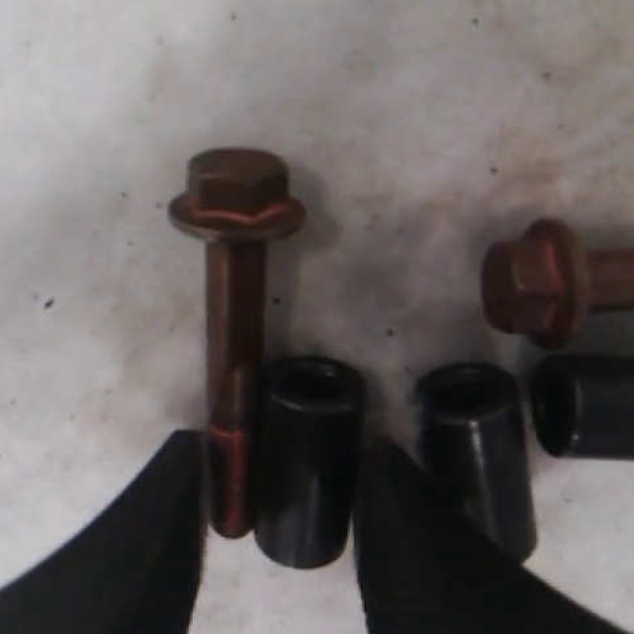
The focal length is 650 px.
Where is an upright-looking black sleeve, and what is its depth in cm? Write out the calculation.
Position in the image: (308, 457)
Endpoints: (303, 569), (315, 356)
Size in the image = √((315 - 303)² + (569 - 356)²) = 213 px
True size ≈ 3.7 cm
Distance = focal length × true size / size in the image = 650 × 3.7 / 213 = 11.3 cm
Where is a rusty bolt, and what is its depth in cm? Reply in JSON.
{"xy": [234, 332], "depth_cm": 10.5}
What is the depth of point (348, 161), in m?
0.105
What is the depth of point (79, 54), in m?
0.099
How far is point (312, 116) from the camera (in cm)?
10.2
